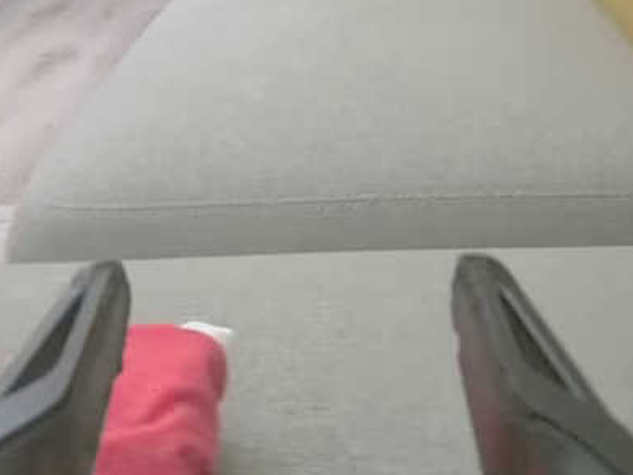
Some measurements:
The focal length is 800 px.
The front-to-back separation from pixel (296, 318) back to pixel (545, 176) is 0.188 meters.
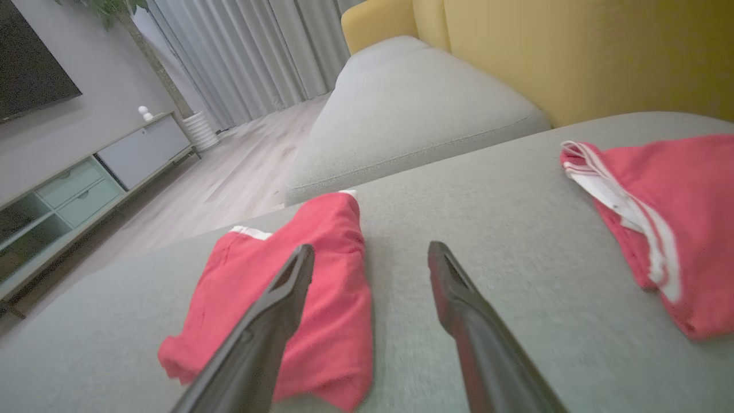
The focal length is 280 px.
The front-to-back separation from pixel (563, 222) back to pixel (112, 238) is 1.580 meters.
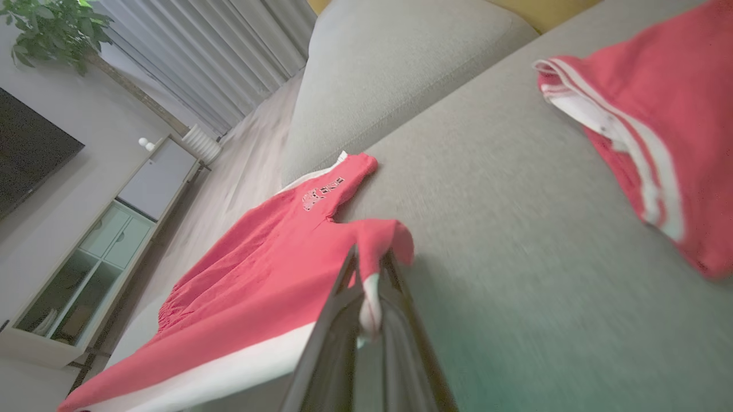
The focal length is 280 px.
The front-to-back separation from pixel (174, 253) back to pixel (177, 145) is 0.681 meters.
